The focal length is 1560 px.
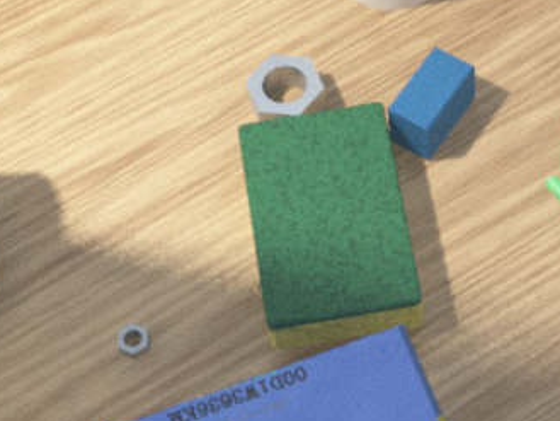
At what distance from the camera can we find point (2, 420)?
671 millimetres

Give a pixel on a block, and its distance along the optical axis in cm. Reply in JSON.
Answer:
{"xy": [431, 103], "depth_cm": 69.7}

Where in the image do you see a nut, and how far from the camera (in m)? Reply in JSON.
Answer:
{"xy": [281, 77], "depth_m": 0.736}

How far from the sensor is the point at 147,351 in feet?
2.228

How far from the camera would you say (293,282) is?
25.99 inches

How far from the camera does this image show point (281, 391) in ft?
1.920
